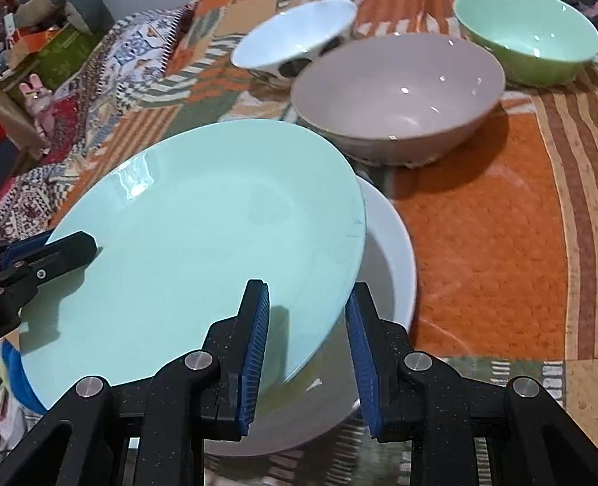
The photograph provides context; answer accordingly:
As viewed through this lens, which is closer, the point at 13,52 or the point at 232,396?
the point at 232,396

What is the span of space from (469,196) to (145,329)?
0.653 ft

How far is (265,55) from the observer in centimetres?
37.2

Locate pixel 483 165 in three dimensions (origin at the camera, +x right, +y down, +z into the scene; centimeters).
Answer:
(12.4, -5.0, 21.6)

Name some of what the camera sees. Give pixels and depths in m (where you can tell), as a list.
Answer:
- white bowl (296, 41)
- striped cloth (574, 228): 0.173 m
- white plate (388, 251): 0.190 m
- pink bowl (399, 100): 0.282 m
- green bowl (528, 35): 0.266 m

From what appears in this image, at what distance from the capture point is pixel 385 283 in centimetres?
18.2

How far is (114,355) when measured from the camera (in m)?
0.15

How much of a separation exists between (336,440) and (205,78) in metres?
0.45

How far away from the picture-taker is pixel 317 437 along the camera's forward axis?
0.492 ft

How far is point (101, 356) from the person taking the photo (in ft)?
0.47

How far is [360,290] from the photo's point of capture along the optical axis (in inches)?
4.51

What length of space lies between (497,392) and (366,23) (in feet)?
1.42

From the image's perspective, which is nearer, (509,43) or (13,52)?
(509,43)

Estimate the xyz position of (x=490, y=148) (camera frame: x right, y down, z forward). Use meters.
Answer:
(0.135, -0.063, 0.221)

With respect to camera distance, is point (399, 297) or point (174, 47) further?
point (174, 47)

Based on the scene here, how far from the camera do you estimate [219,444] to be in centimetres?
15.9

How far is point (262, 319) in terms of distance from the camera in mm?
106

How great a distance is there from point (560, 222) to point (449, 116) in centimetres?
12.1
